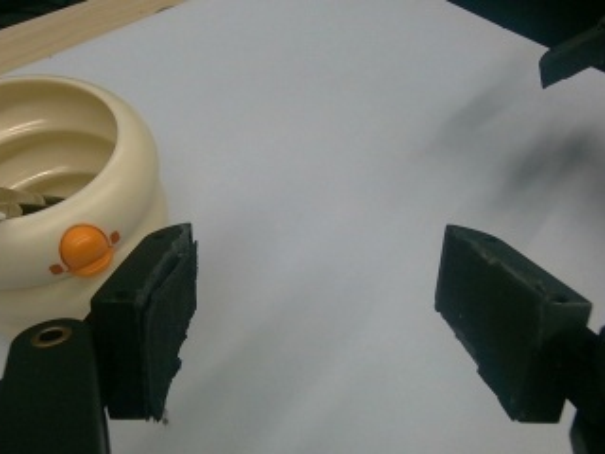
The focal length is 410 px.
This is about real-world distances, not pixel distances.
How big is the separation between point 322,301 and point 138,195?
0.13m

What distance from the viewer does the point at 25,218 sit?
13.3cm

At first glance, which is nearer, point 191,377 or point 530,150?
point 191,377

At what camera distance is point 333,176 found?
301 mm

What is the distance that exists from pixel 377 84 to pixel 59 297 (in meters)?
0.31

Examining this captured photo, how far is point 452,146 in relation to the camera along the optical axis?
1.118ft

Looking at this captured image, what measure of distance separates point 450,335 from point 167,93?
0.897 feet

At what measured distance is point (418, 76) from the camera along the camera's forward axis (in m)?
0.39

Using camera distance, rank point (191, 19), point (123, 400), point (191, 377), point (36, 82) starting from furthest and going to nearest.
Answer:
point (191, 19) → point (191, 377) → point (36, 82) → point (123, 400)

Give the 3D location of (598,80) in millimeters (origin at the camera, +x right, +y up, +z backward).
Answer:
(300, 149, -429)

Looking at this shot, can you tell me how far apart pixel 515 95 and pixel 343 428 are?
34.5 centimetres

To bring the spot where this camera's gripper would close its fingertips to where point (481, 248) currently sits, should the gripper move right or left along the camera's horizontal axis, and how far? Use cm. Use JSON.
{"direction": "right", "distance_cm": 3.3}

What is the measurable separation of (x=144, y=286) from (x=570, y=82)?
48.3 centimetres

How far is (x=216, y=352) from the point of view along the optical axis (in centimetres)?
21.6

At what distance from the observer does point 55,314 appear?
165mm

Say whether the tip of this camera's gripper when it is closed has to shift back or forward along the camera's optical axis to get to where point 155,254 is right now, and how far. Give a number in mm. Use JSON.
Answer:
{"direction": "back", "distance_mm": 31}

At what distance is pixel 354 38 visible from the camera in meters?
0.41

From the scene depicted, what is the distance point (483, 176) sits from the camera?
0.33m

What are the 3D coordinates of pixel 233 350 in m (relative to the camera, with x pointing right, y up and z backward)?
(-0.037, -0.066, -0.218)

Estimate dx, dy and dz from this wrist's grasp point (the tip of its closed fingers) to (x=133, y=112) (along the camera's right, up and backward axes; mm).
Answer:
(-77, 57, -61)

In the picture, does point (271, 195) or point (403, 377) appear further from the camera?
point (271, 195)

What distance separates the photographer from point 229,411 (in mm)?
201

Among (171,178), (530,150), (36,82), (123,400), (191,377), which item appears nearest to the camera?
(123,400)

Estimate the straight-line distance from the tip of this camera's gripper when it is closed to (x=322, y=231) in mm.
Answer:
158

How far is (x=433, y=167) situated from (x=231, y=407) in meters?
0.23

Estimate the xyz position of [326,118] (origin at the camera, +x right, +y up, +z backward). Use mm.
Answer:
(19, 89, -337)

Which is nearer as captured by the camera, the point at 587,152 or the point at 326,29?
the point at 587,152
